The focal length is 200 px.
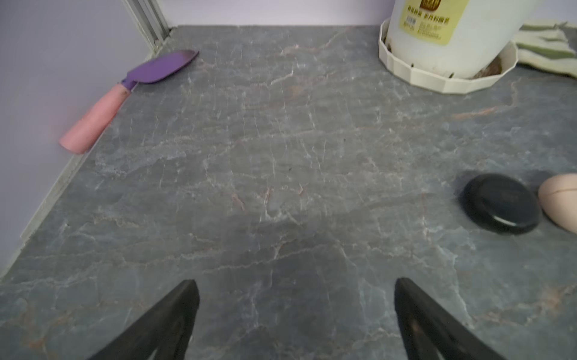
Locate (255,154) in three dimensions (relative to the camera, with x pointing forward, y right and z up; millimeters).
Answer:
(214, -38, 23)

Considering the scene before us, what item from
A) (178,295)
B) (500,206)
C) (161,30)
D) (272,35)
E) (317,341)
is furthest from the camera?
(161,30)

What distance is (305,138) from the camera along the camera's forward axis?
221 mm

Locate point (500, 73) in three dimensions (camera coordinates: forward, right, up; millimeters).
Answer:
(252, 261, 121)

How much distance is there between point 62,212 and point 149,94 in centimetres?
15.8

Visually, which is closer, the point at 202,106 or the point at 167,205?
the point at 167,205

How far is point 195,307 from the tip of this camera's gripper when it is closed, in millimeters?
45

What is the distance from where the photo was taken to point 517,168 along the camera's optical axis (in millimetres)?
193

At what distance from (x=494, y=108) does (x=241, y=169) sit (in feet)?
0.959

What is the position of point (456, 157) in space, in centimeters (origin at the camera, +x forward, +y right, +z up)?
(20.2, 16.4, 1.9)

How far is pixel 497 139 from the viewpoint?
210 millimetres

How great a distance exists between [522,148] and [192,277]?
1.080 feet

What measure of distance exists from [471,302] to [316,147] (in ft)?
0.549

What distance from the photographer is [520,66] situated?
265 mm

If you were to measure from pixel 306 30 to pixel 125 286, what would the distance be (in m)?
0.386

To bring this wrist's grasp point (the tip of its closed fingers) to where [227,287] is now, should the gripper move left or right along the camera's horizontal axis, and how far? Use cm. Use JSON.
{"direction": "left", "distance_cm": 4.8}

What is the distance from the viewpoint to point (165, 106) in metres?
0.256

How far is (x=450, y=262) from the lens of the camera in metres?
0.156

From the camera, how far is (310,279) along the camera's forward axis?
0.154 m

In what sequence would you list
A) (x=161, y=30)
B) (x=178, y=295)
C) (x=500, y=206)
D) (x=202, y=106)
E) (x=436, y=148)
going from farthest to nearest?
1. (x=161, y=30)
2. (x=202, y=106)
3. (x=436, y=148)
4. (x=500, y=206)
5. (x=178, y=295)

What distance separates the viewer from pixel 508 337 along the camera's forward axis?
0.132 m

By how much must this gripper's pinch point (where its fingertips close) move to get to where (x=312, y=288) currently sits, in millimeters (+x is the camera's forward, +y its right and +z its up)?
(57, 16, -26)

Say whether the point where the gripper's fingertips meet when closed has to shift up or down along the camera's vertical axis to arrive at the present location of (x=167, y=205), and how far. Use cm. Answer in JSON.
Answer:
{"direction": "up", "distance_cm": 2.6}

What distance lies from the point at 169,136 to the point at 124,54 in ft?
0.681

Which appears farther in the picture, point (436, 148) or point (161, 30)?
point (161, 30)

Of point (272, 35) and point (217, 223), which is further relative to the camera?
point (272, 35)

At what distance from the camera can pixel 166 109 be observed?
0.829 feet
